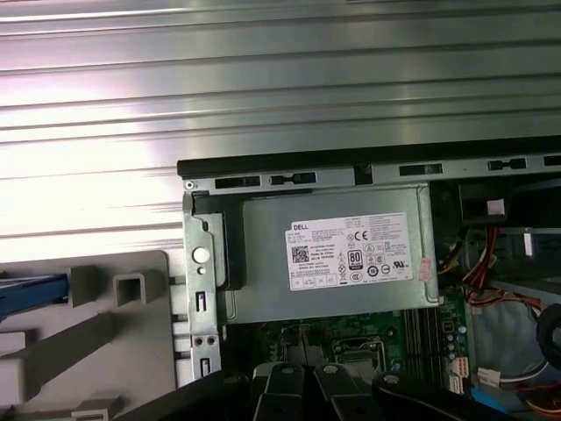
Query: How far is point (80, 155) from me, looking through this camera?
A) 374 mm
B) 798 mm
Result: A
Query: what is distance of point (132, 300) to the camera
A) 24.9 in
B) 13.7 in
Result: B
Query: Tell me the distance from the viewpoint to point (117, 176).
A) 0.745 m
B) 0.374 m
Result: B
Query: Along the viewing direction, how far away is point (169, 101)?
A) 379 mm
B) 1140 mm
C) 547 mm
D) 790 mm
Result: A
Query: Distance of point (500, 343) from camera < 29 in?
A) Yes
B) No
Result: A
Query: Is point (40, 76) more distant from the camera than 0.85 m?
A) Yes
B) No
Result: B
